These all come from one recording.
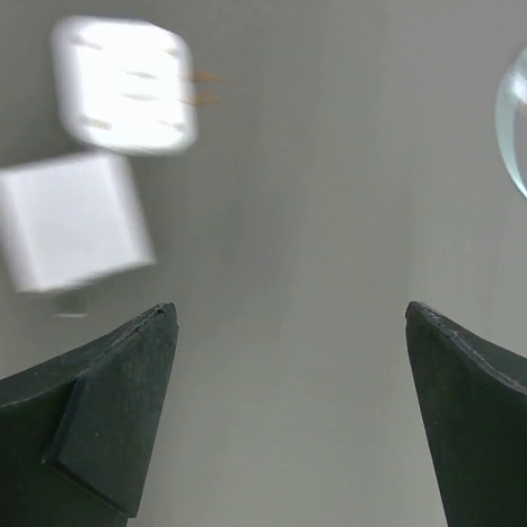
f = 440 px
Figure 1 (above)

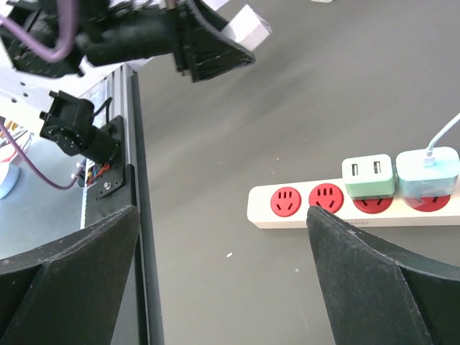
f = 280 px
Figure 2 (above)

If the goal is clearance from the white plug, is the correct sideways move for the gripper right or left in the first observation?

right

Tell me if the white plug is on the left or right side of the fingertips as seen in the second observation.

right

